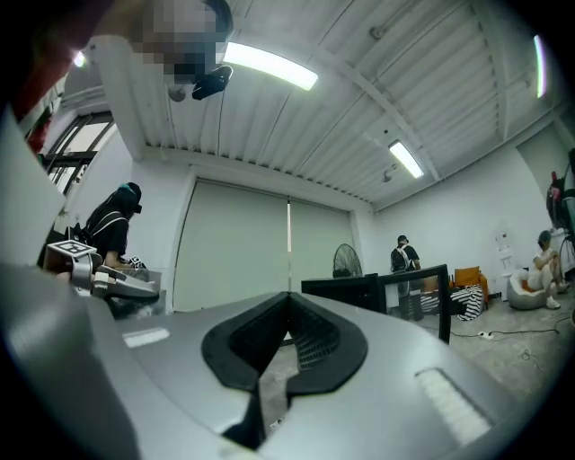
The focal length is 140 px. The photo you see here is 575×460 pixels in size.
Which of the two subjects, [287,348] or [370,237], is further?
[370,237]

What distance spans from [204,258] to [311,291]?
1673mm

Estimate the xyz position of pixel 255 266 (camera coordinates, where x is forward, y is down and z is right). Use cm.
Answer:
(196.2, 60.8, -51.4)

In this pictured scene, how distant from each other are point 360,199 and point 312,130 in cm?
236.6

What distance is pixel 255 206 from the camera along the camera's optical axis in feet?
7.460

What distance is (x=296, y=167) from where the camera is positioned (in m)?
2.295

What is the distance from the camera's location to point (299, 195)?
2645mm

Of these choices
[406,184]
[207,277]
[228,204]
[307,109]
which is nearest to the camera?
[307,109]

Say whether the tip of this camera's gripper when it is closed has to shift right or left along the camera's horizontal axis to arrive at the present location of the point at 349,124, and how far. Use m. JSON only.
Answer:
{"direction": "right", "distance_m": 0.801}

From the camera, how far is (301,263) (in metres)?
2.300

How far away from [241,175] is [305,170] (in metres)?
1.127

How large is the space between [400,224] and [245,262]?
11.825ft

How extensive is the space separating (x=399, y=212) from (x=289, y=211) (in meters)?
2.823

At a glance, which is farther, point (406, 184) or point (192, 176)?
point (406, 184)

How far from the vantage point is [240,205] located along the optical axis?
84.96 inches

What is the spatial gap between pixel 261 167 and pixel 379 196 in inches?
116.66

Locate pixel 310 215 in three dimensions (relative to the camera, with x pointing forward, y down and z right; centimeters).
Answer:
(273.2, -22.3, 42.1)

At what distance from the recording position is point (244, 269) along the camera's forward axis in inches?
74.02

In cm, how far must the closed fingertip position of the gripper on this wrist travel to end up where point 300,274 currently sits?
227.0

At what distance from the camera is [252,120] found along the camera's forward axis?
1.441 metres

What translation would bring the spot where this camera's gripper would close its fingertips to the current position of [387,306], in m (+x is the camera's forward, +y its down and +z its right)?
(0.376, 0.314, 0.451)

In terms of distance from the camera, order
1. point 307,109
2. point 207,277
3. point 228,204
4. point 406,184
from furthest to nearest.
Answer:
point 406,184 → point 228,204 → point 207,277 → point 307,109

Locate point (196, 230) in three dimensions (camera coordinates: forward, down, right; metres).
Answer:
(1.739, 0.064, -1.355)

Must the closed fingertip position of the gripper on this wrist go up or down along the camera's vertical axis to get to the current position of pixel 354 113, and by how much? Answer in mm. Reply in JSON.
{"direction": "up", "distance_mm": 1449}

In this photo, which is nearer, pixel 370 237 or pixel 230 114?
pixel 230 114

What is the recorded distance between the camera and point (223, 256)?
1802 mm

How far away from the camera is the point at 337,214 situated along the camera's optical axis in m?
3.111
